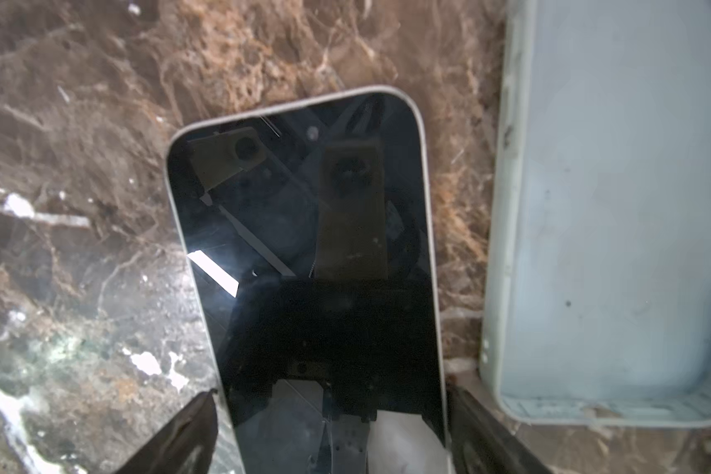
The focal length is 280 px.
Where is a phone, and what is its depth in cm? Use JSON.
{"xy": [300, 183], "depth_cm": 8.5}
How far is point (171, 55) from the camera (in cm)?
8.1
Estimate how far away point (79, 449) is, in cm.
10.9
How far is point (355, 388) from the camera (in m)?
0.094
